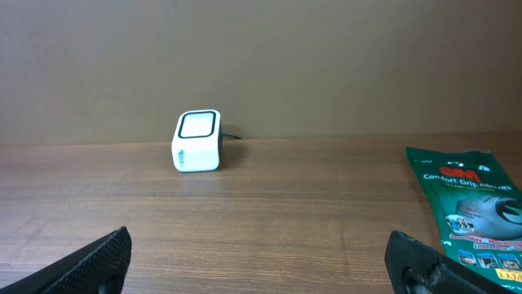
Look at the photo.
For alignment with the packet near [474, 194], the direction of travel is right.
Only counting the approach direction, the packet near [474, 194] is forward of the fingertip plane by 25.2 centimetres.
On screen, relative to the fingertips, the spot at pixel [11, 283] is lower.
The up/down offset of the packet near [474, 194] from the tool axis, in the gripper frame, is 15.4 centimetres down.
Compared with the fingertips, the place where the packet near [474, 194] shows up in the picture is higher.
